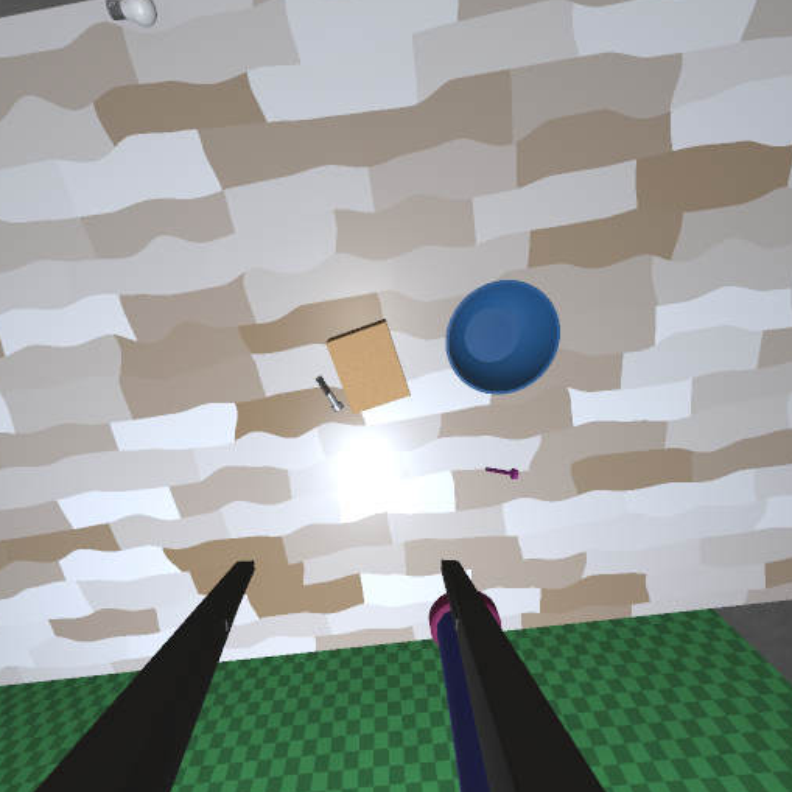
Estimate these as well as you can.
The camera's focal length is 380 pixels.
In the gripper's frame, the bulb sits relative to its pointing line, up or down, at 0.312m up.
Taken left-right from the claw, the bowl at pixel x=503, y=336 is located 0.143m to the right.
The planar move that aligns the end effector with the box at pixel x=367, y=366 is 0.003m to the right and 0.025m up.
The bolt at pixel x=504, y=472 lies roughly 0.337m from the fingertips.
